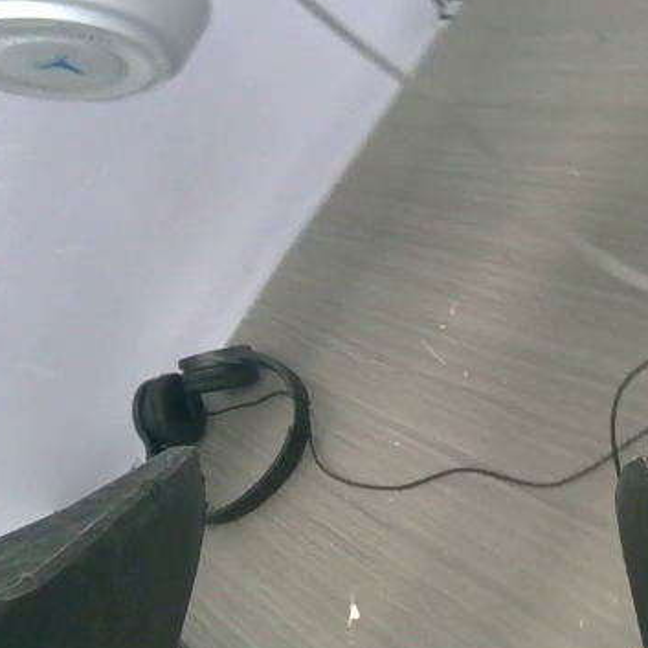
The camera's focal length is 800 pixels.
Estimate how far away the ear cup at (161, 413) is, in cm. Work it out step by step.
Actual size ≈ 6.3 cm
Edges: (134, 421), (203, 403)
Size in pixels = √((203 - 134)² + (421 - 403)²) = 71 px
Depth = focal length × actual size / size in pixels = 800 × 6.3 / 71 = 71.0 cm
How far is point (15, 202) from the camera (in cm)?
70.0
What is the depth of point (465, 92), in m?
0.776
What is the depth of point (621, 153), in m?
0.617
